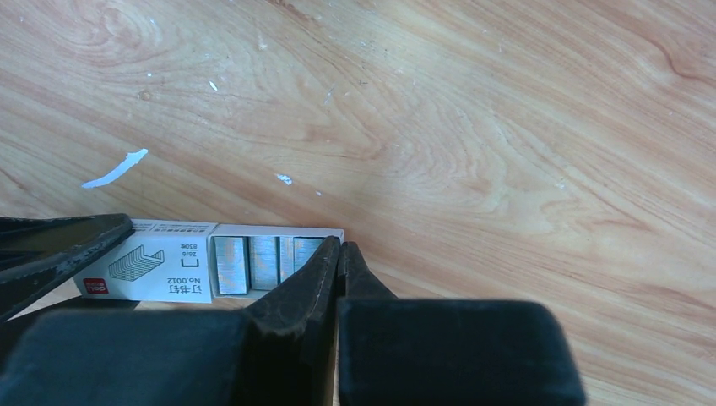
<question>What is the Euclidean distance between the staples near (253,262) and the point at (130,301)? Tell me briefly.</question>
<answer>Looks like 2.1 in.</answer>
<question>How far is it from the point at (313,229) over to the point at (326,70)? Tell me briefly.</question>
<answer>roughly 2.6 in</answer>
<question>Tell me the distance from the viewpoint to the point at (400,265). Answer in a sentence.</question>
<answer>The depth is 6.6 in.</answer>
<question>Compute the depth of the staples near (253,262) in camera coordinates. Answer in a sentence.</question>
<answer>The depth is 6.0 in.</answer>
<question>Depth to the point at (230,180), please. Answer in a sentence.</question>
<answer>The point at (230,180) sits about 6.1 in away.</answer>
